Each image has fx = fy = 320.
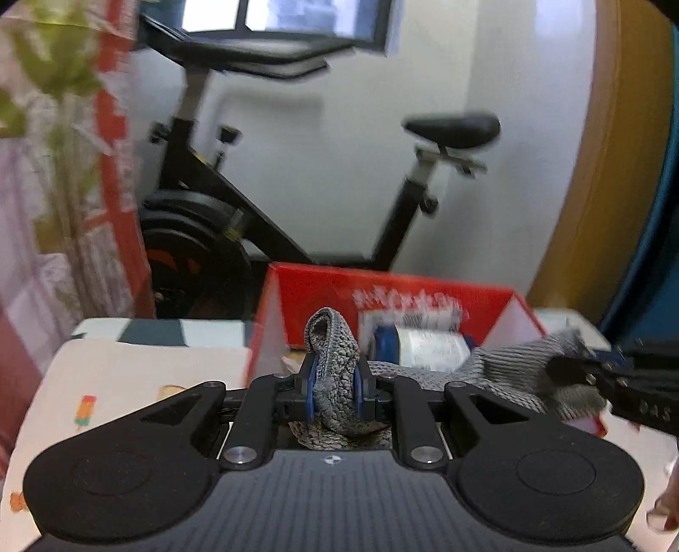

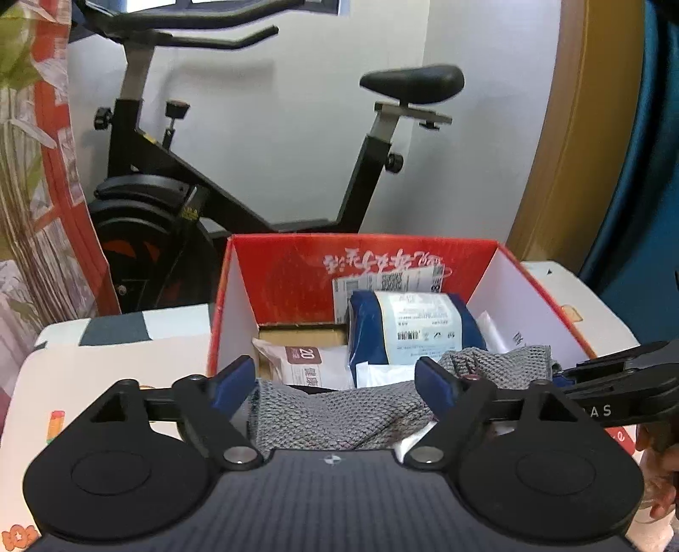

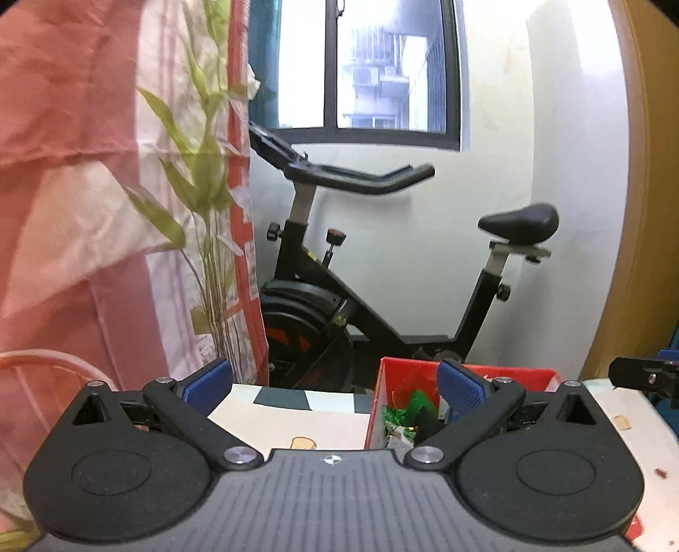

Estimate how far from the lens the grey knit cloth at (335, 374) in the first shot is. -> 5.5 inches
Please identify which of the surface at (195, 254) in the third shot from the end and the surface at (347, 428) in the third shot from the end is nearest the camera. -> The surface at (347, 428) in the third shot from the end
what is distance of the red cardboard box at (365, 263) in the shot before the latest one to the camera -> 13.0 inches
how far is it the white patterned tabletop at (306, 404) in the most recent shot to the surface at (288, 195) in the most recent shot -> 31.1 inches
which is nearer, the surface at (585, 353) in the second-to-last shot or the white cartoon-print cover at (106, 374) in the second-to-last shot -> The surface at (585, 353) in the second-to-last shot
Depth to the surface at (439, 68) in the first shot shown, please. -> 32.4 inches
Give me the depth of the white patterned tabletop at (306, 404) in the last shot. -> 22.3 inches
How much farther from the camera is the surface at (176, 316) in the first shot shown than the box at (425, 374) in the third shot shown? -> 13.2 inches
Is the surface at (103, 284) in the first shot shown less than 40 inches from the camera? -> Yep
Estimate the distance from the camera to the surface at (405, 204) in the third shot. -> 43.0 inches
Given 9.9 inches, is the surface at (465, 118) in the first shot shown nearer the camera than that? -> Nope
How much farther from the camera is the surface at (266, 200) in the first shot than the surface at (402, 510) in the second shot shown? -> 38.1 inches
